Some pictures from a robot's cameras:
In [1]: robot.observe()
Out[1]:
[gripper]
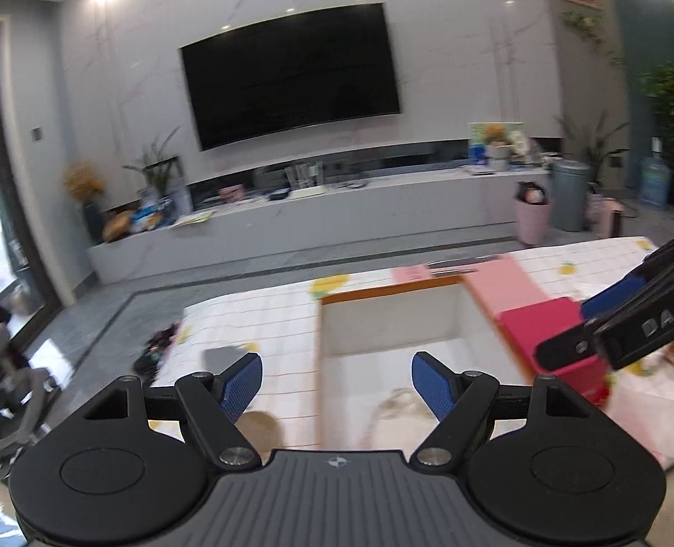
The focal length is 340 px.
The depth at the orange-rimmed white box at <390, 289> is 0.47 m.
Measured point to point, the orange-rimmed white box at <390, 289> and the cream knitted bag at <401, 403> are 0.16 m apart.
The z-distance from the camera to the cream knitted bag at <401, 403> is 0.38 m.
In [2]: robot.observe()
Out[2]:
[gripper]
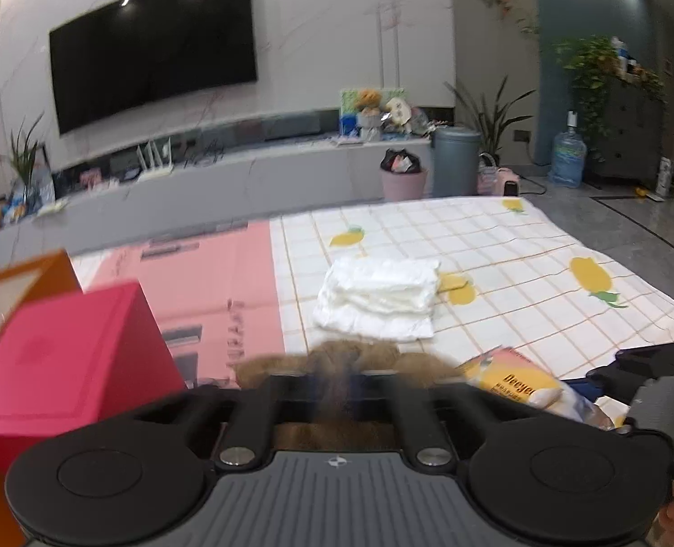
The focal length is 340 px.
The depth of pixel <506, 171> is 1.47 m.
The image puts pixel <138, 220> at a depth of 1.54 m.
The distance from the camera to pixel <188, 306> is 0.36 m.
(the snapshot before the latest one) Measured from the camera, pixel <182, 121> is 1.80 m away.
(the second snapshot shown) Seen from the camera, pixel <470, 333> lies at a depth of 0.30 m.
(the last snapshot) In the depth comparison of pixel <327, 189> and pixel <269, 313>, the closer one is pixel <269, 313>.
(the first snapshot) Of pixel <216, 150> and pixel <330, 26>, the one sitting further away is pixel <216, 150>.
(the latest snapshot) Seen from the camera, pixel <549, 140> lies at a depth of 2.12 m.
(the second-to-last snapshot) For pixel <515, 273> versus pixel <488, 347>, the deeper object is pixel <515, 273>.
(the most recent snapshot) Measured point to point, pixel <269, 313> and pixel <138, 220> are 1.57 m apart.
